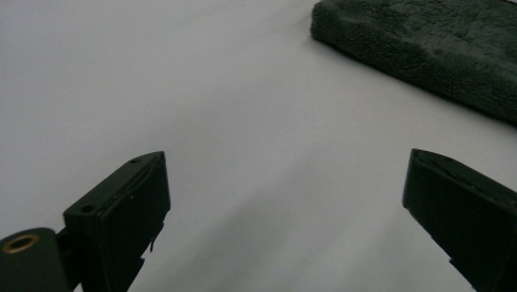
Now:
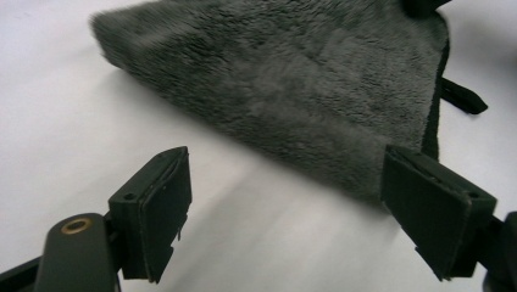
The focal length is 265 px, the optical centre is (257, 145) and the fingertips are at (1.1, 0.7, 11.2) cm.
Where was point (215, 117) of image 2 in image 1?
[397, 66]
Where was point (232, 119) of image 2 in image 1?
[409, 67]
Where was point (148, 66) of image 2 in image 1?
[351, 34]
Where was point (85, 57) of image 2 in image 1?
[288, 32]
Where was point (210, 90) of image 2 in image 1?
[394, 48]
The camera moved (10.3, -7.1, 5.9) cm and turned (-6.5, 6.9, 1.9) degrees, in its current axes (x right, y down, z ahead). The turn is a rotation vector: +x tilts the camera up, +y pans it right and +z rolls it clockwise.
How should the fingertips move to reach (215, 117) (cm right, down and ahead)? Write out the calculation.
In image 1: (397, 66)
Lens distortion: small
Corrected for the turn = (397, 66) rotated by (6.5, -6.9, -1.9) degrees = (360, 33)
Disparity in x = 360 - 215 = 145 px
Pixels from centre = 360 - 257 = 103 px
Depth = (focal length * move right - pixels from centre * move ahead) / disparity = (265 * 10.3 - 103 * 5.9) / 145 = (2729.5 - 607.7) / 145 = 2121.8 / 145 = 14.6 cm
Right of the camera = (x - centre x) * depth / focal length = (215 - 257) * 14.6 / 265 = -2.3 cm
Down from the camera = (y - centre y) * depth / focal length = (117 - 145) * 14.6 / 265 = -1.5 cm
Offset = (right, down, depth) - fingertips = (-2.3, -1.5, 14.6) - (1.1, 0.7, 11.2) = (-3.4, -2.2, 3.4) cm
Is that point where the fingertips would close? no
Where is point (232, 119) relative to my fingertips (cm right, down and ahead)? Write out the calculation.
In image 1: (409, 67)
Lens distortion: small
Corrected for the turn = (409, 67) rotated by (6.5, -6.9, -1.9) degrees = (371, 34)
Disparity in x = 371 - 232 = 139 px
Pixels from centre = 371 - 257 = 114 px
Depth = (focal length * move right - pixels from centre * move ahead) / disparity = (265 * 10.3 - 114 * 5.9) / 139 = (2729.5 - 672.6) / 139 = 2056.9 / 139 = 14.8 cm
Right of the camera = (x - centre x) * depth / focal length = (232 - 257) * 14.8 / 265 = -1.4 cm
Down from the camera = (y - centre y) * depth / focal length = (119 - 145) * 14.8 / 265 = -1.5 cm
Offset = (right, down, depth) - fingertips = (-1.4, -1.5, 14.8) - (1.1, 0.7, 11.2) = (-2.5, -2.2, 3.6) cm
Is that point where the fingertips would close? no
